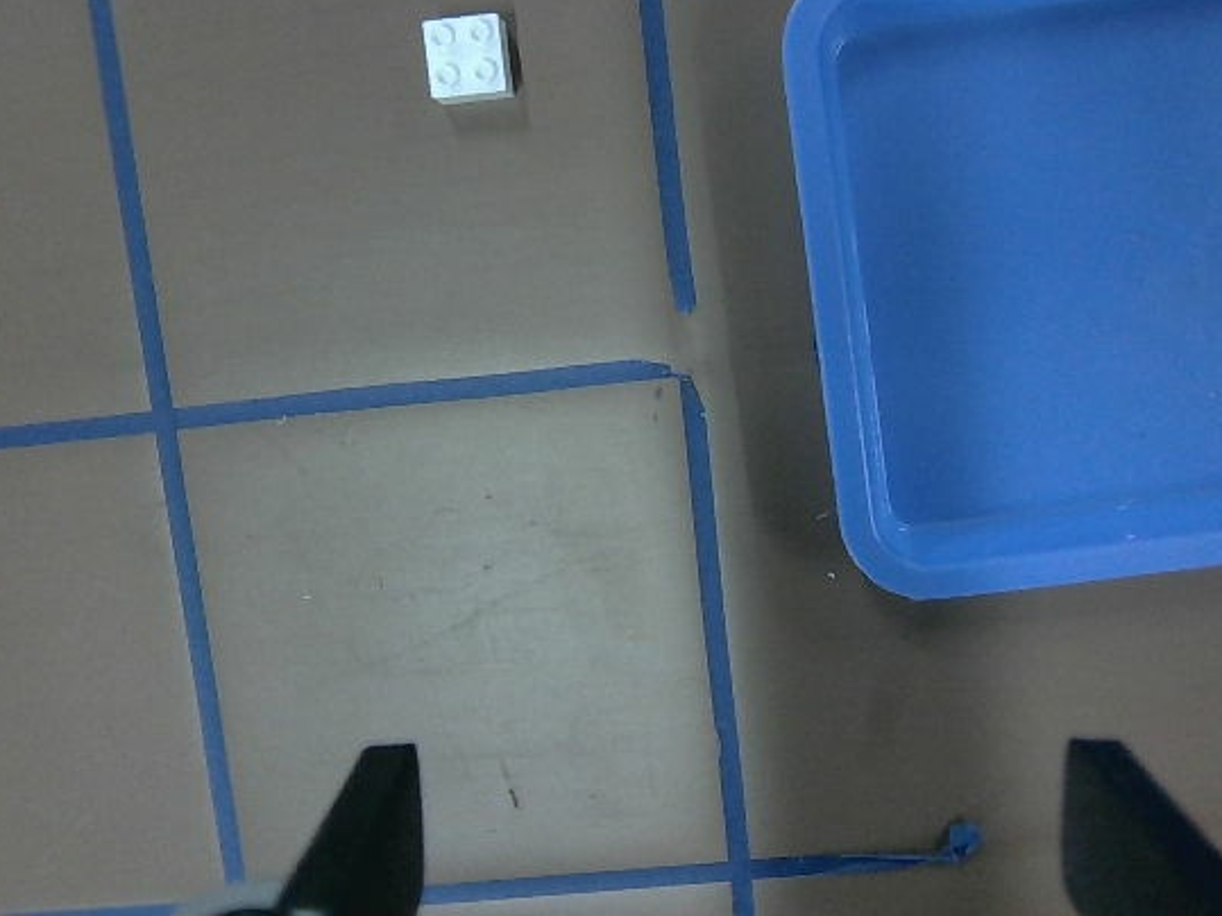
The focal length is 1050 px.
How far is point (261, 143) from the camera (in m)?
0.466
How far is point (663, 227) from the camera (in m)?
0.463
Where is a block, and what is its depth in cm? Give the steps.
Location: (470, 57)
Edge pixels: (465, 14), (476, 104)
Span in pixels = √((476 − 465)² + (104 − 14)²) = 91 px
Actual span ≈ 3.7 cm
Depth = focal length × actual span ÷ span in pixels = 1050 × 3.7 ÷ 91 = 42.7 cm
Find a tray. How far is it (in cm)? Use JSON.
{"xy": [1112, 257], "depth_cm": 45.5}
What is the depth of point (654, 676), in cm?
48.4
